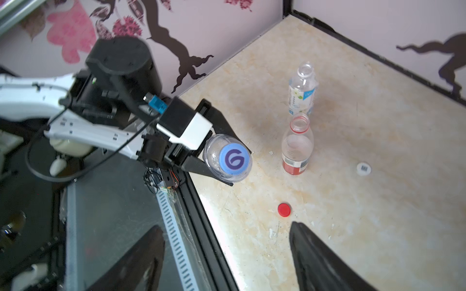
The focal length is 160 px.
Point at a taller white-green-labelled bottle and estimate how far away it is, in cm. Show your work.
Position in the image: (303, 83)
Endpoints: (289, 87), (316, 88)
Span in the image = √((316 - 289)² + (88 - 87)²) = 27 px
True span ≈ 5.7 cm
Depth = focal length × true span / span in the image = 160 × 5.7 / 27 = 33.8 cm
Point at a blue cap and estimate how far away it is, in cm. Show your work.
Position in the image: (233, 159)
Endpoints: (219, 158), (249, 158)
Span in the image = 249 - 219 = 30 px
True span ≈ 3.0 cm
Depth = focal length × true span / span in the image = 160 × 3.0 / 30 = 16.0 cm
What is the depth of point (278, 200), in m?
0.444
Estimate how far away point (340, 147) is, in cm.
45.1
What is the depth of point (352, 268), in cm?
34.9
